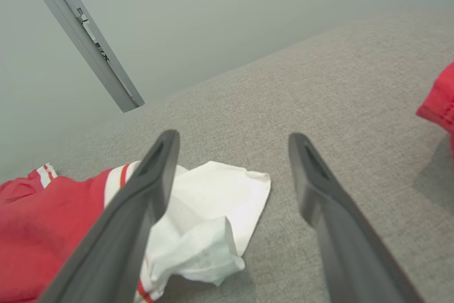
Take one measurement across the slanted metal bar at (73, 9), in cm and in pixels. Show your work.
Real span: about 6.7 cm
Edges: (57, 20), (83, 3)
Span in pixels = sqrt((83 - 57)^2 + (20 - 3)^2) = 31 px
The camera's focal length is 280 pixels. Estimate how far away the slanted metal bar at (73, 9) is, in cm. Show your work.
Depth = focal length * real span / span in pixels = 280 * 6.7 / 31 = 60.5 cm
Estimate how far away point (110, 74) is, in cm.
67.9
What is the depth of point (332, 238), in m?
0.070
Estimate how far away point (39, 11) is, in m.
0.585
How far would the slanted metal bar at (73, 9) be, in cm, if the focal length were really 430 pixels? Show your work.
Depth = focal length * real span / span in pixels = 430 * 6.7 / 31 = 92.9 cm
